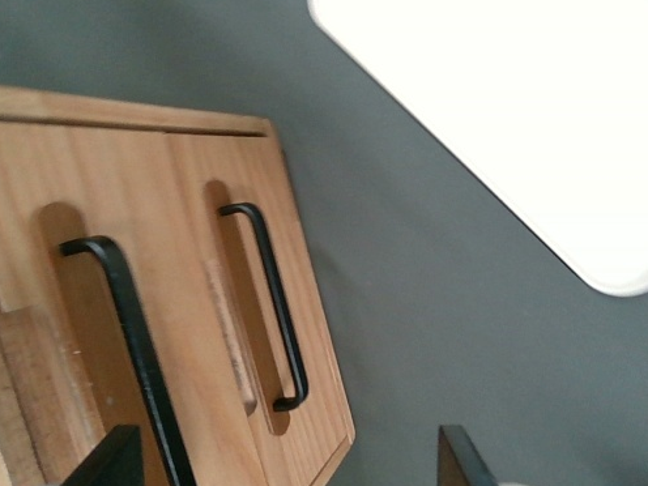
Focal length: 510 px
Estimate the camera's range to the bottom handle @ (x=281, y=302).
384 millimeters
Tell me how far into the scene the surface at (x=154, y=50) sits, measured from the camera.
541 millimeters
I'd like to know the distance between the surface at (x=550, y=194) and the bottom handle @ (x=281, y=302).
235 millimeters
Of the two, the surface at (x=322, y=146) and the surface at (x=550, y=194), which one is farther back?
the surface at (x=322, y=146)
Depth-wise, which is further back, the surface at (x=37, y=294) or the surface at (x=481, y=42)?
the surface at (x=481, y=42)
